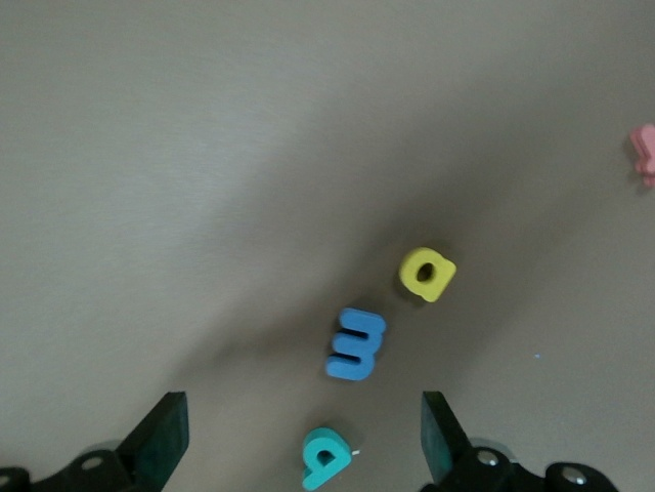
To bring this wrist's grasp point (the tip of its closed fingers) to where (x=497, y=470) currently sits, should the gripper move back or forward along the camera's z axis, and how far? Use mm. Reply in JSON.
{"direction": "back", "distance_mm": 65}

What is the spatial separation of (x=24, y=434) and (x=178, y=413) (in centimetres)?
13.1

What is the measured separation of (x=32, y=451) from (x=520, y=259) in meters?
0.283

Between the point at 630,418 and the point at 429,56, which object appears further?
the point at 630,418

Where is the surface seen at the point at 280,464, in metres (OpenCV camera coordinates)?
(-0.028, 0.122, 0.225)

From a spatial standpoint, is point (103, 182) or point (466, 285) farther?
point (466, 285)

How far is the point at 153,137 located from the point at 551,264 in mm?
221

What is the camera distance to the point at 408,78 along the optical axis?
0.198 m

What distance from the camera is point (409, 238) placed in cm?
21.1

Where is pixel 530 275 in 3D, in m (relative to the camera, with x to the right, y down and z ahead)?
(0.112, 0.014, 0.222)

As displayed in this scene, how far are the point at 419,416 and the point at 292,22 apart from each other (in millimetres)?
221

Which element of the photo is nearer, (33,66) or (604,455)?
(33,66)

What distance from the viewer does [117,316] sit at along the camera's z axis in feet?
0.665

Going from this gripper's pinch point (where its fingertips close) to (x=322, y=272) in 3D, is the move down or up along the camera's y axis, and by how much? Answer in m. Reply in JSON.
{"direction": "up", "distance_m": 0.051}

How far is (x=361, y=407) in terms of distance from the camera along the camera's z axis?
22.5 cm

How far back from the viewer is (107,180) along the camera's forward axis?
0.192 meters

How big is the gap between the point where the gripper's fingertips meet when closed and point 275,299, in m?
0.061

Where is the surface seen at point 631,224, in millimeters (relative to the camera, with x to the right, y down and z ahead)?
(171, -14, 223)

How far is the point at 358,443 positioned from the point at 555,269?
15.0 centimetres

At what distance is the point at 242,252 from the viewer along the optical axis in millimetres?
204

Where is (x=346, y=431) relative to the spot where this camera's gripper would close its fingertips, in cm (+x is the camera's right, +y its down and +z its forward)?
(1.9, 4.1, 6.2)

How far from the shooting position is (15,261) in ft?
0.635

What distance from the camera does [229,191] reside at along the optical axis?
0.650 feet

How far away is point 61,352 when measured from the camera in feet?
0.665

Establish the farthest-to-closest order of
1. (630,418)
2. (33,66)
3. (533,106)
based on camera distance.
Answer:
1. (630,418)
2. (533,106)
3. (33,66)

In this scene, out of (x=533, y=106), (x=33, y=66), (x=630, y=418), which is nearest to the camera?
(x=33, y=66)

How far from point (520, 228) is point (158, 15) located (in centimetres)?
21.1
